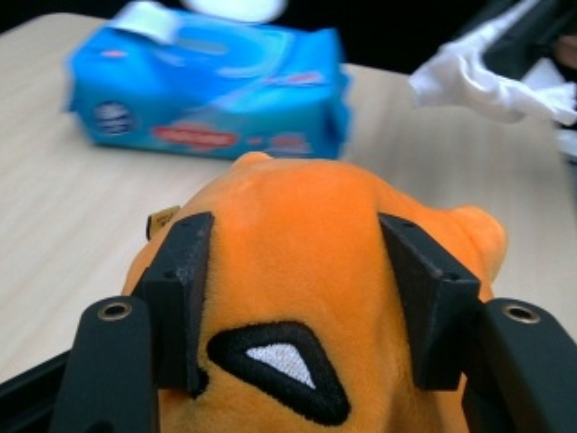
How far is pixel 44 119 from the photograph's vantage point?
0.33 meters

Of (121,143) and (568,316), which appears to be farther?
(121,143)

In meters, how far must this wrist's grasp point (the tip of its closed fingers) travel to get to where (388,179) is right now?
0.20

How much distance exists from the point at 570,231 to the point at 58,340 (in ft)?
1.07

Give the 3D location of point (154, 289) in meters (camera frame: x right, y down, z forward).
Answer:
(-0.023, 0.012, 0.064)

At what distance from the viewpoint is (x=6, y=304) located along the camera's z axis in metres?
0.21

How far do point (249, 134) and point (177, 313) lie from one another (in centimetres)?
22.5

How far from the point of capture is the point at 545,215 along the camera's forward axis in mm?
286

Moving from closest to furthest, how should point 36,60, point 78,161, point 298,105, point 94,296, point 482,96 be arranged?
point 482,96 < point 94,296 < point 298,105 < point 78,161 < point 36,60

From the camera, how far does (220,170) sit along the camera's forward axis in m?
0.29

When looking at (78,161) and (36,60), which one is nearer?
(78,161)

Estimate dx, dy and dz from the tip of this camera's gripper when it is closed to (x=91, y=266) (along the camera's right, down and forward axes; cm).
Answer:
(-12.0, 2.3, 11.4)

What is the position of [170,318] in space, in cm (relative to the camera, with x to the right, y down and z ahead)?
(-2.0, 1.7, 6.5)

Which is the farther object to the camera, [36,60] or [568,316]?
[36,60]

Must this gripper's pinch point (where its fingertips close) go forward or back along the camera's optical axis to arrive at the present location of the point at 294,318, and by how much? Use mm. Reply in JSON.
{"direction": "back", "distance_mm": 36}

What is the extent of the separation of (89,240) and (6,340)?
0.07m

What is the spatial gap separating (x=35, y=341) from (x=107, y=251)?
0.209 feet

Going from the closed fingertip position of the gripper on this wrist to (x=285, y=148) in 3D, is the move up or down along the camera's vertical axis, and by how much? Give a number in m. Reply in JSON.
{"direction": "up", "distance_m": 0.057}

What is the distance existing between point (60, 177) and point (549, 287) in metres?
0.33

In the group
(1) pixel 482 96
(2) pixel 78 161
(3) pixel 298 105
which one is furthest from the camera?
(2) pixel 78 161

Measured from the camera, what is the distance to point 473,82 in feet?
0.56

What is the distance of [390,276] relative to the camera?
0.278 ft

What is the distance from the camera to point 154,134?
28.3cm

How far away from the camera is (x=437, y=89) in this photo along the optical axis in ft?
0.59

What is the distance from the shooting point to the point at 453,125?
35.8cm

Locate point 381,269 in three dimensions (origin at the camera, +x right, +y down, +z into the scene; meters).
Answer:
(0.019, 0.011, 0.085)

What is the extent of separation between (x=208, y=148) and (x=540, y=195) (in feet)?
0.81
